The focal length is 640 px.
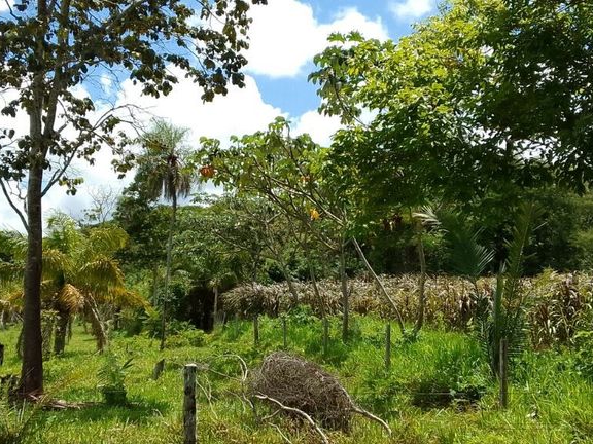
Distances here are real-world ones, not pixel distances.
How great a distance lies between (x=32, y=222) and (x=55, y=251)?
7.05 m

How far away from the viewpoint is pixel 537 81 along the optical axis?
5.21 m

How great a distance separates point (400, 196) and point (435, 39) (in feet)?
9.69

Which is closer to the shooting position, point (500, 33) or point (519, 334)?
point (500, 33)

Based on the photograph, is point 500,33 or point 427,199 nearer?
point 500,33

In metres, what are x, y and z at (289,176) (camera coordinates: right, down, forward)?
(-0.13, -0.91, 12.59)

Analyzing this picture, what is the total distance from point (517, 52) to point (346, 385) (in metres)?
7.05

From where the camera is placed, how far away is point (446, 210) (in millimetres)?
10427

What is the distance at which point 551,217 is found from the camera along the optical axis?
3491 centimetres

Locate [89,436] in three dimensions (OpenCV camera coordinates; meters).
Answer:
(-2.37, 2.45, 7.25)

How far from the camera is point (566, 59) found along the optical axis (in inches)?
200

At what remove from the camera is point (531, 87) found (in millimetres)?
5123

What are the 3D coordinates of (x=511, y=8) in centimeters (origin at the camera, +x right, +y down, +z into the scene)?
(185, -184, 551)

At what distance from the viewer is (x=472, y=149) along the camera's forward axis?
18.0ft

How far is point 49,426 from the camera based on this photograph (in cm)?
780

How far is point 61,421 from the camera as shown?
823 cm

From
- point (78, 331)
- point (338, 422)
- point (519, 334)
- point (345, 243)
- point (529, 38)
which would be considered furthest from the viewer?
point (78, 331)

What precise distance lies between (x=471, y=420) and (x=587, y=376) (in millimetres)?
1755

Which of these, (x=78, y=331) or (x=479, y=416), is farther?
(x=78, y=331)

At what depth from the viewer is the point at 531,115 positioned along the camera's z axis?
502 cm

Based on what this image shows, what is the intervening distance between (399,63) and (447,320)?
8627mm

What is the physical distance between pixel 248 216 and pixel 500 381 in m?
11.9

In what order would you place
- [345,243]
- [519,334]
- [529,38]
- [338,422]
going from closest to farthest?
[529,38] < [338,422] < [519,334] < [345,243]
